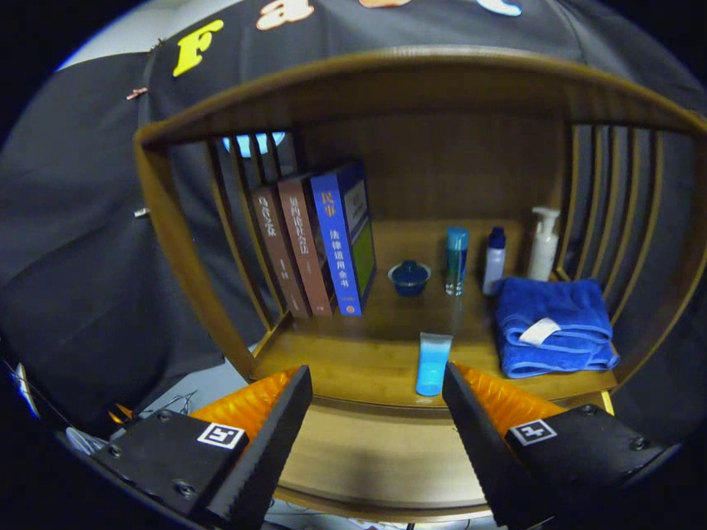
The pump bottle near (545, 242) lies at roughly 38.3 cm from the camera.
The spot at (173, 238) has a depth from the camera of 22.9 cm.
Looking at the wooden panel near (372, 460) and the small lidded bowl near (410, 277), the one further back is the small lidded bowl.
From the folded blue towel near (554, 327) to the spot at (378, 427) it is 28.7 cm.
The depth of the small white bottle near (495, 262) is 42.3 cm.
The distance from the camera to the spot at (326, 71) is 14.6 cm.
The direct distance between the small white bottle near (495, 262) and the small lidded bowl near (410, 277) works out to 15.9 cm.
